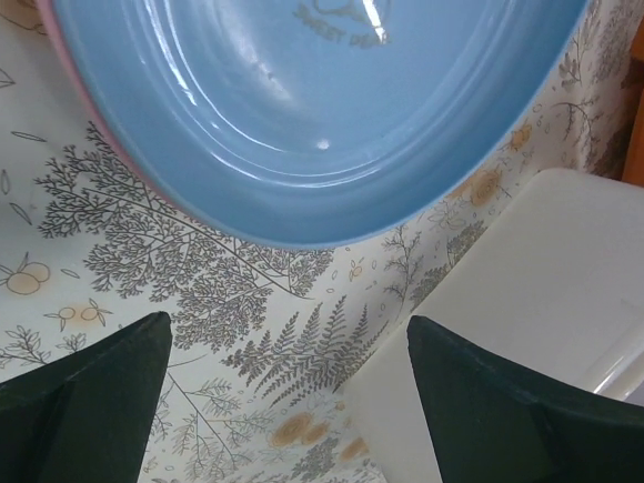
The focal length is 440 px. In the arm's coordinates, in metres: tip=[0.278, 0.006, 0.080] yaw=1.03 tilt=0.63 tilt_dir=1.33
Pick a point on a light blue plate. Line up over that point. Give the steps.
Light blue plate: pixel (307, 122)
Where the gripper would land: (204, 231)
Error right in the picture: about 0.042 m
Error up in the picture: about 0.045 m
Picture right, in the arm's axes = (cos(yaw), sin(yaw)) = (cos(1.03), sin(1.03)) = (0.515, 0.857)
Picture up, in the arm's axes = (-sin(yaw), cos(yaw)) = (-0.857, 0.515)
Move = error right * picture right + error up * picture up = 0.042 * (0.515, 0.857) + 0.045 * (-0.857, 0.515) = (-0.017, 0.059) m
Target = tip + move = (0.278, 0.006) + (-0.017, 0.059) = (0.261, 0.065) m
Distance to move = sqrt((-0.017)^2 + 0.059^2) = 0.061 m
Lined up before moving (within 0.02 m)? 0.061 >= 0.02, so no
